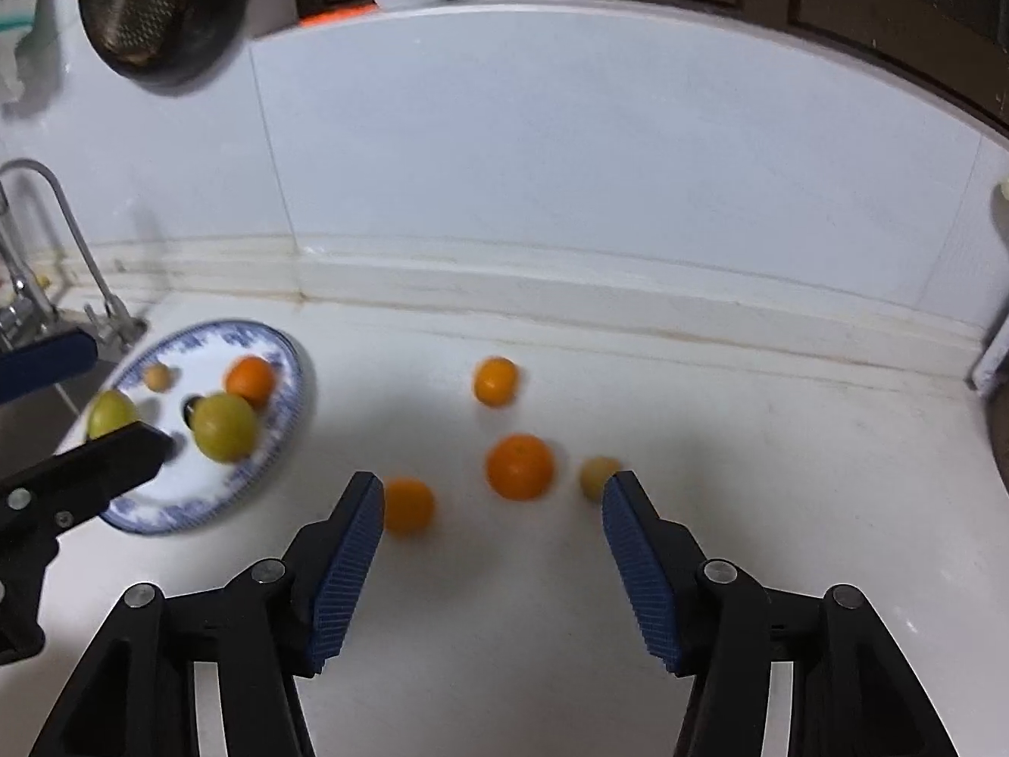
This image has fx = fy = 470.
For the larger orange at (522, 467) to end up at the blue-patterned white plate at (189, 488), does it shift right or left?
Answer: Left
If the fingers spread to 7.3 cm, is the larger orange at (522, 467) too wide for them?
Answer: No
